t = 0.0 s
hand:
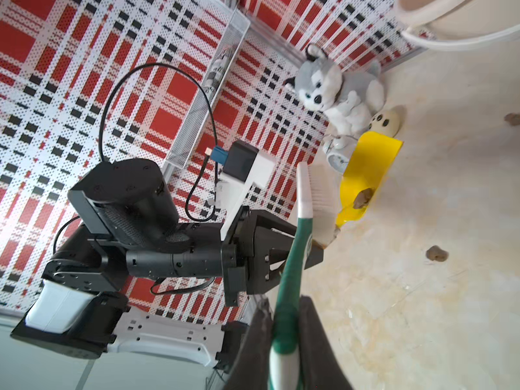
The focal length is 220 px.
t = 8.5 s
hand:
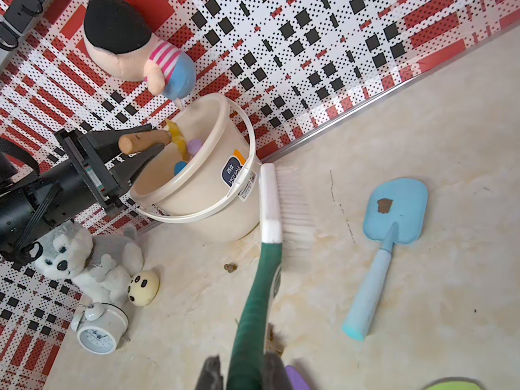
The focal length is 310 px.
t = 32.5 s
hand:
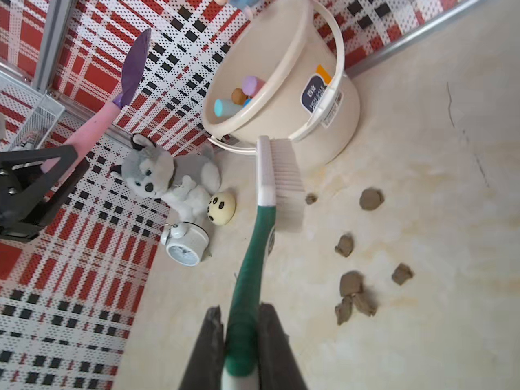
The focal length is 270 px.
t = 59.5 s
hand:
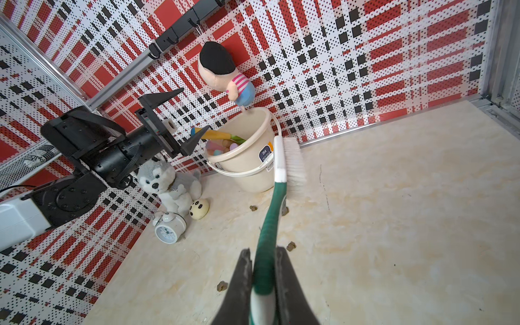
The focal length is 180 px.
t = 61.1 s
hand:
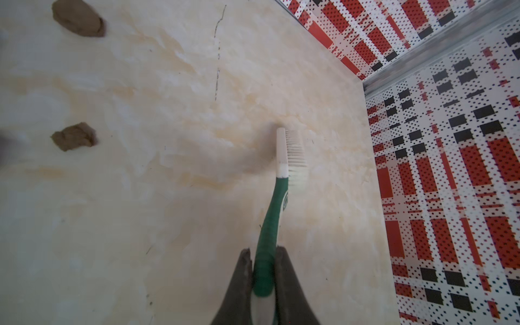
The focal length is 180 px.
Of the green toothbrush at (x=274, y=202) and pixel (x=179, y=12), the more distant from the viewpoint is pixel (x=179, y=12).
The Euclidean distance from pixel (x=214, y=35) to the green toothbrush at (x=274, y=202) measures twenty-one centimetres.
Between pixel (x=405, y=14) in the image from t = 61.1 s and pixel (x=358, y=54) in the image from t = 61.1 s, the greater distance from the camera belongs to pixel (x=358, y=54) in the image from t = 61.1 s.
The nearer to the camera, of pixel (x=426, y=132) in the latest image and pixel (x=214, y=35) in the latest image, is pixel (x=214, y=35) in the latest image.
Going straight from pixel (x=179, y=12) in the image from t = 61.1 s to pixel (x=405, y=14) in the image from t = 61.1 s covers forty-five centimetres.
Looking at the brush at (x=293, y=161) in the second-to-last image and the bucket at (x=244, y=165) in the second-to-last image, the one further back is the bucket.
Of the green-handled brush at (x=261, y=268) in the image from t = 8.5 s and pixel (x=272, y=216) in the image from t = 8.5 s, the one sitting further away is pixel (x=272, y=216) in the image from t = 8.5 s.
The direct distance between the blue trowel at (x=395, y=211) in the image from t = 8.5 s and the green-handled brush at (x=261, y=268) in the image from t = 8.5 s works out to thirty-two centimetres.
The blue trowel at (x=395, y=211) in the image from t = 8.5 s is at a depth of forty-one centimetres.
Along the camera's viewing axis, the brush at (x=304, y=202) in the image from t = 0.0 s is fifteen centimetres out.
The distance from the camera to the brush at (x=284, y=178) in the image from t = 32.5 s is seventeen centimetres.
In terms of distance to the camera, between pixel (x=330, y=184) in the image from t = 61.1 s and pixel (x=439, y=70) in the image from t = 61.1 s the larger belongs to pixel (x=439, y=70) in the image from t = 61.1 s.
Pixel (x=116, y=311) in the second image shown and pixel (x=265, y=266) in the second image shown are fifty-six centimetres apart.
